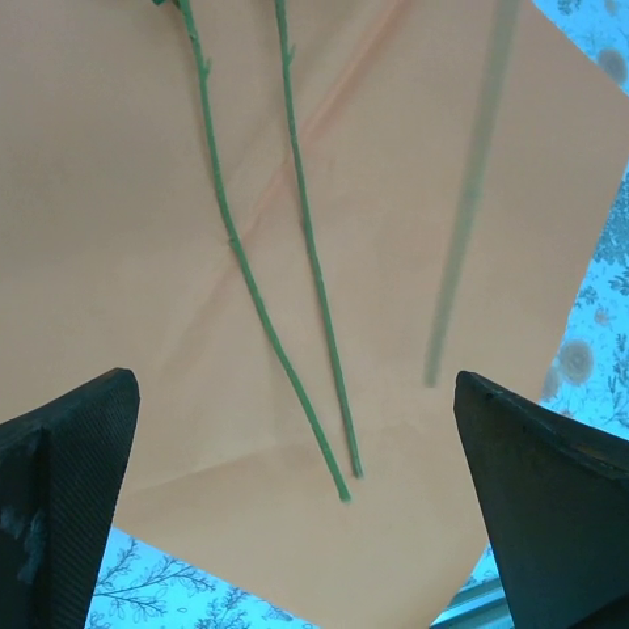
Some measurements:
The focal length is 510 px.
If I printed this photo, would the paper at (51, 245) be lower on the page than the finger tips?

no

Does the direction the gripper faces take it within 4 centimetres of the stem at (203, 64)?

no

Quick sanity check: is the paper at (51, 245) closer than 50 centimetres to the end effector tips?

yes

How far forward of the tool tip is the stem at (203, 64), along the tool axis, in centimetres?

28.2

